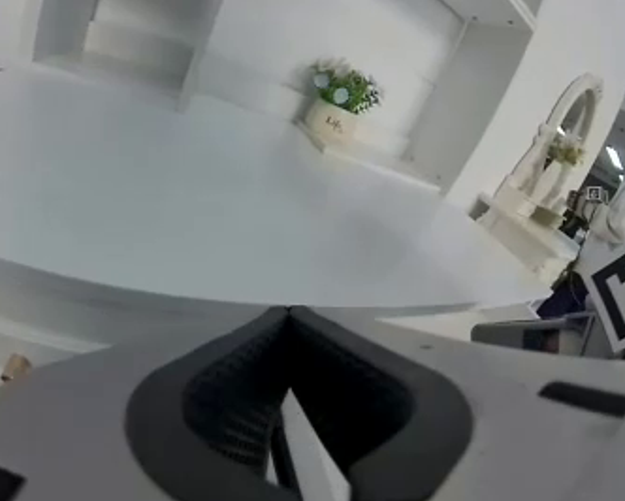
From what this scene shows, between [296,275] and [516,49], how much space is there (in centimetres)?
80.6

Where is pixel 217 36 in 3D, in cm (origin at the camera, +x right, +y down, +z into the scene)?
(-21.1, -47.0, 49.5)

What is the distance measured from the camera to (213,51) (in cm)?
51.6

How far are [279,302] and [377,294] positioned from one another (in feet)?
0.329

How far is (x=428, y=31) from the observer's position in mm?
635

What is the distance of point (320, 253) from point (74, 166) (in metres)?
0.236

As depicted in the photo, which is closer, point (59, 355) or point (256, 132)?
point (59, 355)

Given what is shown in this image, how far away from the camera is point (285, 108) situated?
2.155ft

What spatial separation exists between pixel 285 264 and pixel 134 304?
0.117 m

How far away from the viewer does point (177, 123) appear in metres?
0.355

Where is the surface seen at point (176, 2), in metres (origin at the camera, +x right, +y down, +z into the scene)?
(-0.294, -0.520, 0.419)

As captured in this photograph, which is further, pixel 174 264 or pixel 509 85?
pixel 509 85

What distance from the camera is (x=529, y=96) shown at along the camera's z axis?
958 millimetres

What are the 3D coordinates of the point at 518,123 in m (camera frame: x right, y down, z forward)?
(0.925, -0.501, 1.036)

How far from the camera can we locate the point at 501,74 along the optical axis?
1.914ft

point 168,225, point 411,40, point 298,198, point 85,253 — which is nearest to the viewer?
point 85,253

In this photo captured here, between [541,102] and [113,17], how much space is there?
5.353 feet

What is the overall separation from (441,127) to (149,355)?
0.894m

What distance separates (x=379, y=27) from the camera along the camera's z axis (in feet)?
1.944

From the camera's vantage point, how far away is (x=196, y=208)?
0.771 feet

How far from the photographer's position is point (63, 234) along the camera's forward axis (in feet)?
0.472

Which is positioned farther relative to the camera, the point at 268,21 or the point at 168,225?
the point at 268,21

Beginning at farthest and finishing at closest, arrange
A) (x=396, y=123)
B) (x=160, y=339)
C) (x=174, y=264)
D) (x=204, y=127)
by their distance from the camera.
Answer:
1. (x=396, y=123)
2. (x=204, y=127)
3. (x=174, y=264)
4. (x=160, y=339)
